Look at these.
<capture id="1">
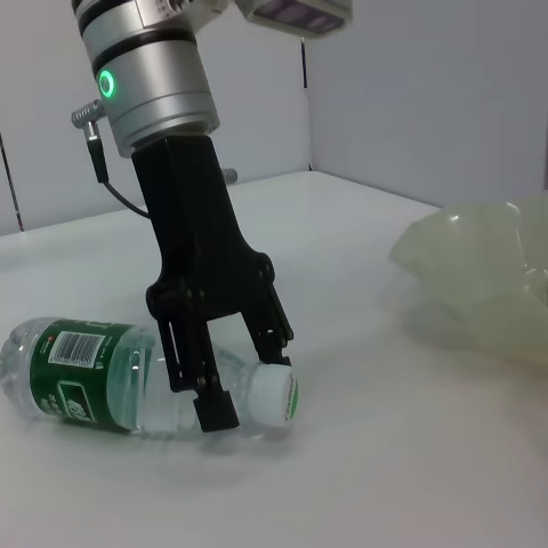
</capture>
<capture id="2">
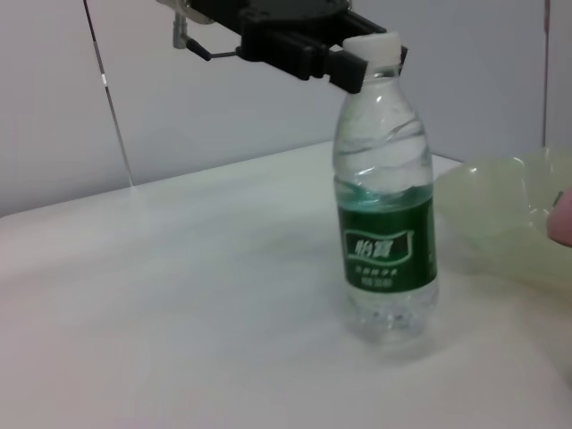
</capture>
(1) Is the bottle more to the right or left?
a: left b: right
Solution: b
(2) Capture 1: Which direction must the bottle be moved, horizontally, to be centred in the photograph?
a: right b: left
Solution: a
